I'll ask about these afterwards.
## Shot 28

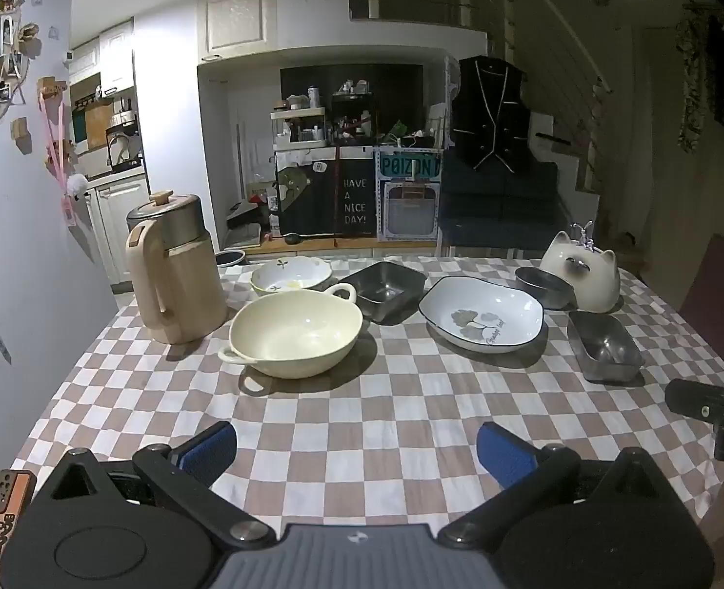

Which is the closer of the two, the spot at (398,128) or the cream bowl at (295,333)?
cream bowl at (295,333)
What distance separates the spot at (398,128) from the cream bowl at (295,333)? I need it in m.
2.04
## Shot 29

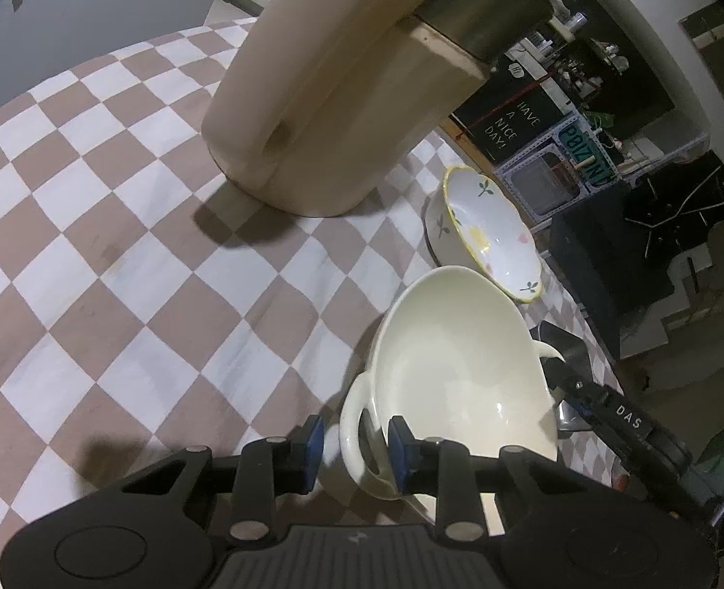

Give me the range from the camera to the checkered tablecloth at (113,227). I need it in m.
0.17
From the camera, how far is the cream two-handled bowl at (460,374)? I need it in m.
0.23
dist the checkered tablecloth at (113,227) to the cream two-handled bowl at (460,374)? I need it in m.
0.23
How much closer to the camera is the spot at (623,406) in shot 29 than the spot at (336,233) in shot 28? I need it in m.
2.13
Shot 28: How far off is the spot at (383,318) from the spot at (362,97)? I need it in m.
1.89
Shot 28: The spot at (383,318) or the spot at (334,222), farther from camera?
spot at (334,222)
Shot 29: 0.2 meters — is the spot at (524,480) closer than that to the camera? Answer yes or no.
Yes.
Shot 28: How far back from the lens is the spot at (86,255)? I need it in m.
1.01
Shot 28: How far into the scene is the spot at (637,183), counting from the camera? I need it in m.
2.34
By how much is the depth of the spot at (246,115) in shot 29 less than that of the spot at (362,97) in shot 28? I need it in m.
1.86
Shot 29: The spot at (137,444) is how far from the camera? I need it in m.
0.14
